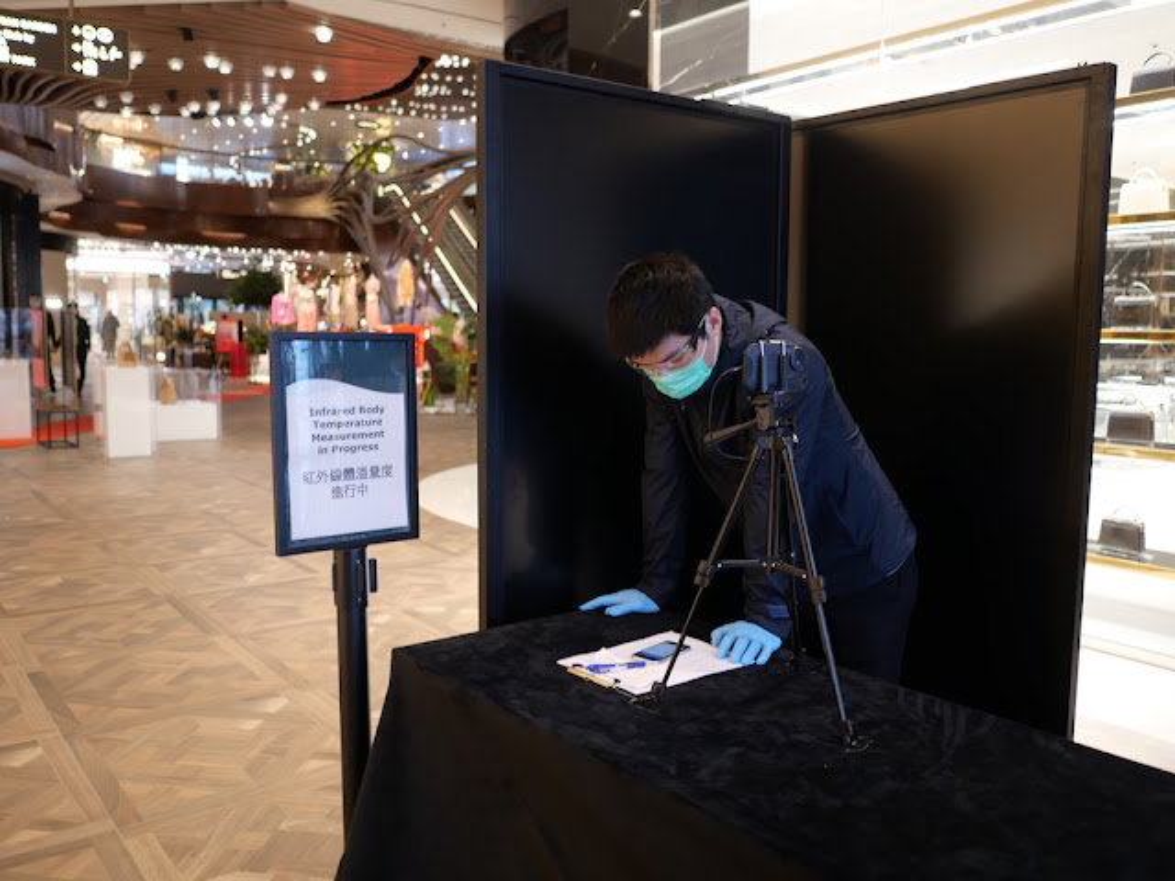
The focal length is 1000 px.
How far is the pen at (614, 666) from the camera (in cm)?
170.9
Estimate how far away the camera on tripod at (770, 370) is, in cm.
143.2
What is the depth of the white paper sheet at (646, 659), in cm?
173.4
